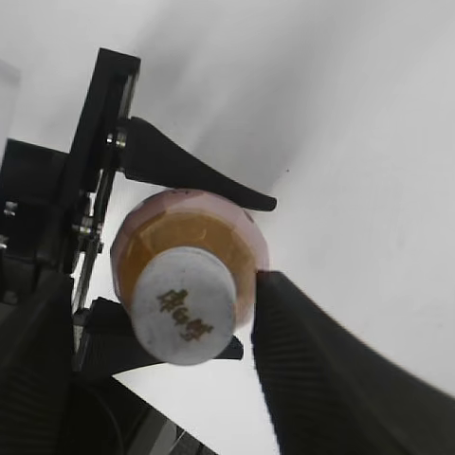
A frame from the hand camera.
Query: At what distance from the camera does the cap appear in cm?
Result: 12.3 cm from the camera.
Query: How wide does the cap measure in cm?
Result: It's about 2.8 cm across.
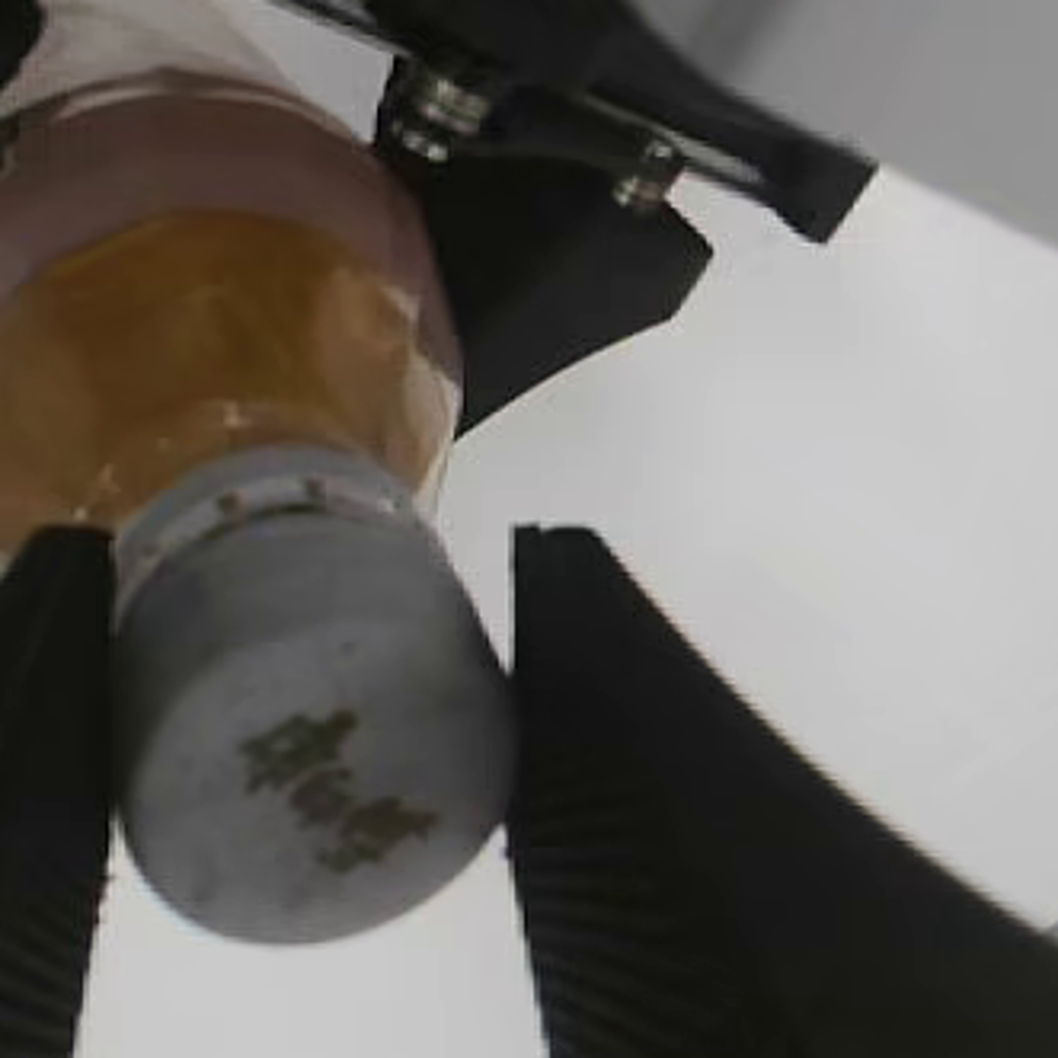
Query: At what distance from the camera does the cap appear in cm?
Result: 10.6 cm from the camera.
